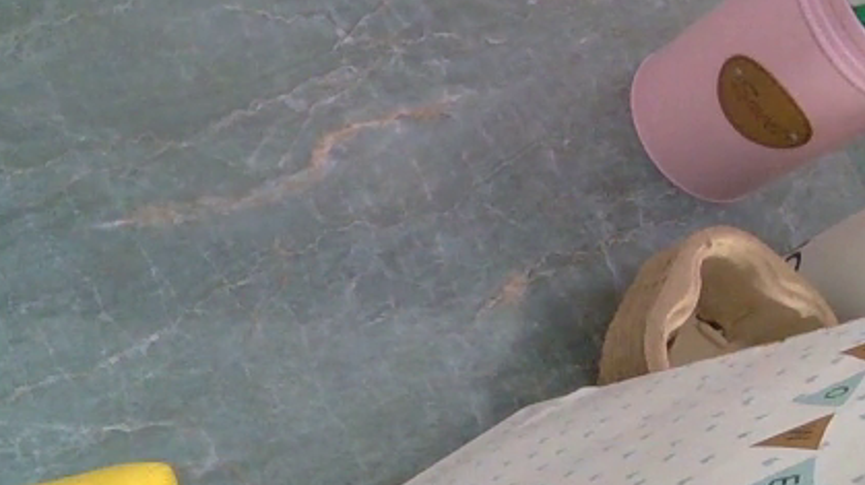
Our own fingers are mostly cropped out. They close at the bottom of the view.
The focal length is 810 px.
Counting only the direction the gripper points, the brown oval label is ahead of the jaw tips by 31.8 centimetres.
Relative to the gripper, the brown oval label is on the right.
